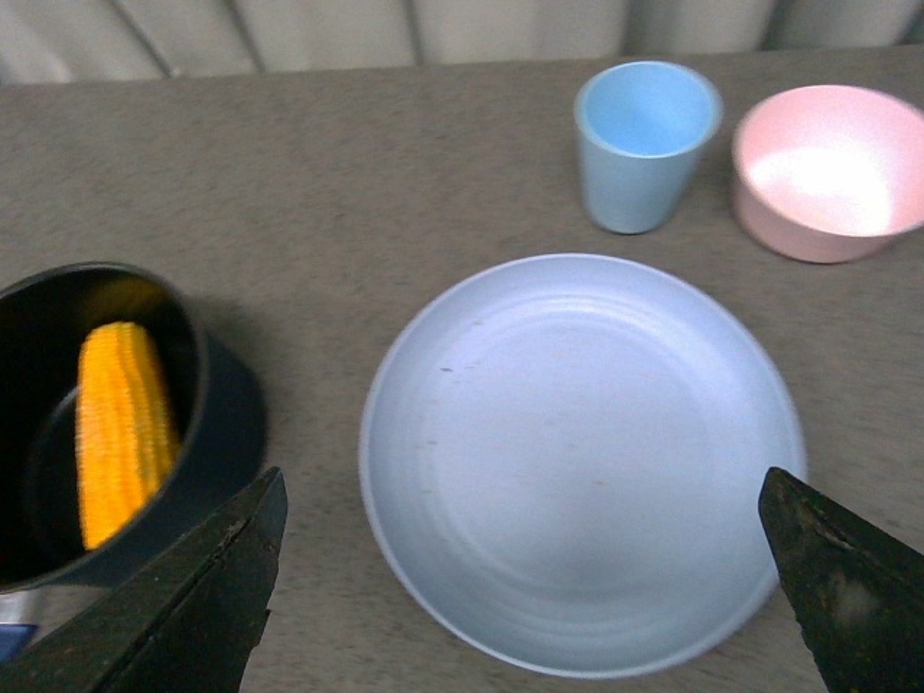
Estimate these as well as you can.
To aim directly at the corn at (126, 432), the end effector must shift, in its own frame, down.
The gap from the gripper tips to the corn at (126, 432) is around 0.288 m.
